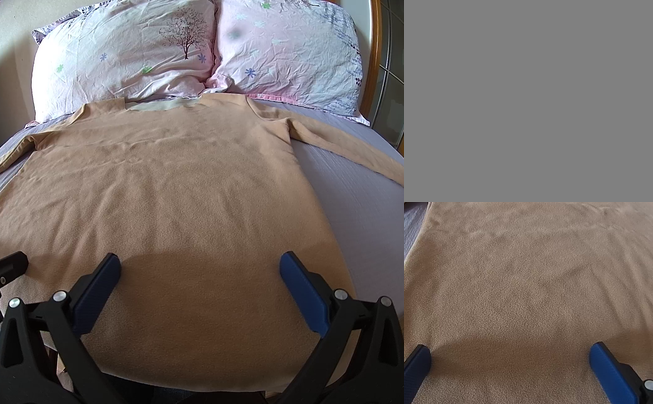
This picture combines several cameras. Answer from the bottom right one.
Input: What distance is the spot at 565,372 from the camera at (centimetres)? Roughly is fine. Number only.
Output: 11
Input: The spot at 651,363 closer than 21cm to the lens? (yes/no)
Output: yes
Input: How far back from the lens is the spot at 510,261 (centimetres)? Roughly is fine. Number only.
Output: 14
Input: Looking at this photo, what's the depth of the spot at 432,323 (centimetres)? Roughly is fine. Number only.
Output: 12
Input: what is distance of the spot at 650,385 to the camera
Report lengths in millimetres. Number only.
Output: 68
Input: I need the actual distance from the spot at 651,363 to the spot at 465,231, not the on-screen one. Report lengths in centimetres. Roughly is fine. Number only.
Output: 19
